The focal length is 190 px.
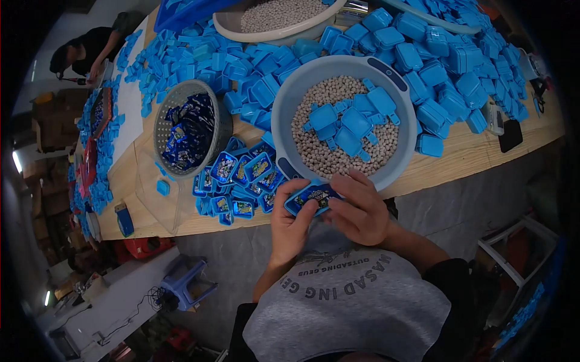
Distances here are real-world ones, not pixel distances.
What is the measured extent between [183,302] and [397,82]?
191.9cm

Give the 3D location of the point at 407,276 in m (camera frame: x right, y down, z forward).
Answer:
(0.141, 0.107, 0.171)

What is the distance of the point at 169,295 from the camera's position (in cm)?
118.0

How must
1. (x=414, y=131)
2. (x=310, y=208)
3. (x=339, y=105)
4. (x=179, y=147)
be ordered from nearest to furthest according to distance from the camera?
(x=310, y=208)
(x=414, y=131)
(x=339, y=105)
(x=179, y=147)

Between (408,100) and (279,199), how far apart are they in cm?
27.8

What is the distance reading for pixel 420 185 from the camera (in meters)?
0.34

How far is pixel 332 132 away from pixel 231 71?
0.28m

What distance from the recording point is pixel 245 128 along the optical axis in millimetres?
432

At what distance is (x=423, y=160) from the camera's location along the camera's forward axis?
335 mm

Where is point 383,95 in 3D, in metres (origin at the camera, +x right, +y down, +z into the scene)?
(0.176, -0.174, 0.285)

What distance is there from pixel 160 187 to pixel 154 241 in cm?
142.8

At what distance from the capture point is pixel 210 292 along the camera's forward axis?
5.399ft

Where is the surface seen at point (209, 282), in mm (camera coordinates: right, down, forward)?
(-898, 1062, 1743)

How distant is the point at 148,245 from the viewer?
55.76 inches

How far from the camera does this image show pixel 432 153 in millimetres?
289

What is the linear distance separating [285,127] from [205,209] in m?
0.32

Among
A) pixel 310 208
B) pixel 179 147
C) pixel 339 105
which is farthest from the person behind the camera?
pixel 179 147

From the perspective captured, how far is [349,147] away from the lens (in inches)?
13.44

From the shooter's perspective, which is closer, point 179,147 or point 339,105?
point 339,105

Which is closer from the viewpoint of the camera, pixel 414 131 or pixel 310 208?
pixel 310 208

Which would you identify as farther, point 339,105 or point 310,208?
point 339,105

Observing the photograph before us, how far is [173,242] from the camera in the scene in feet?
6.00

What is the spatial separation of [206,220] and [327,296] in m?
0.43
